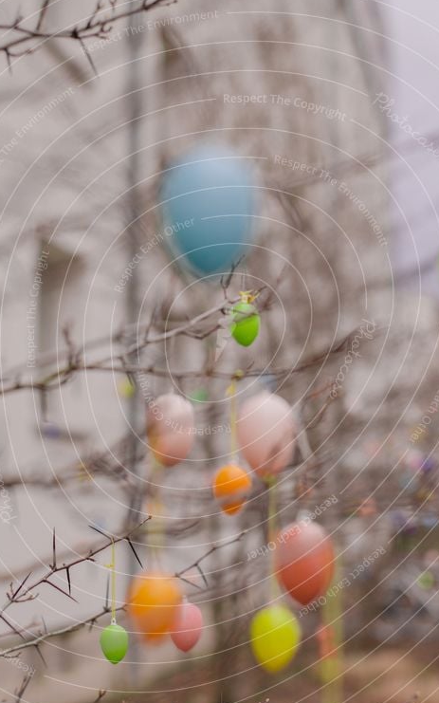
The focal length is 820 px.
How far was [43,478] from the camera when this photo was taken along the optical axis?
0.86 m

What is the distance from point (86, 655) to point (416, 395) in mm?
440

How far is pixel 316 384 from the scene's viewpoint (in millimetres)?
884

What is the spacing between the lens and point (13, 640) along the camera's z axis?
2.75 ft

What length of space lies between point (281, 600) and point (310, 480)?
0.42 ft

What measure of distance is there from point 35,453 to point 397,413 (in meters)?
0.39

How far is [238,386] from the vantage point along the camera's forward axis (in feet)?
2.90

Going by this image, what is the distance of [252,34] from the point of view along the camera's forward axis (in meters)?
0.89

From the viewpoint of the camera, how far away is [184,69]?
0.89m

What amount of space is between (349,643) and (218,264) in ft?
1.39

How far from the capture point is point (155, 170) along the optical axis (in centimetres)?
88

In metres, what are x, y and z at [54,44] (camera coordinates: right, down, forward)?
(-0.17, -0.32, 0.87)

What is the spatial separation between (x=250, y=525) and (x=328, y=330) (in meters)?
0.22

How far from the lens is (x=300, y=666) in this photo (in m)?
0.86

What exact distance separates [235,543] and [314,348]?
0.22m

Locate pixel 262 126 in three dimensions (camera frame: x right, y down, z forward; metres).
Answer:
(0.05, -0.24, 0.89)

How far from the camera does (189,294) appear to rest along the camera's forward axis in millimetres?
871

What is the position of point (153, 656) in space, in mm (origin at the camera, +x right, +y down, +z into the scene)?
(-68, 314, 847)
